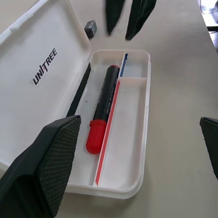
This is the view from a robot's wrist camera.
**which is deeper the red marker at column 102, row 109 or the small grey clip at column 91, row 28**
small grey clip

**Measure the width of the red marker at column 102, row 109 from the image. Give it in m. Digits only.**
0.016

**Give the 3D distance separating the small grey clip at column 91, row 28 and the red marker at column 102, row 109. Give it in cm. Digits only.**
17.0

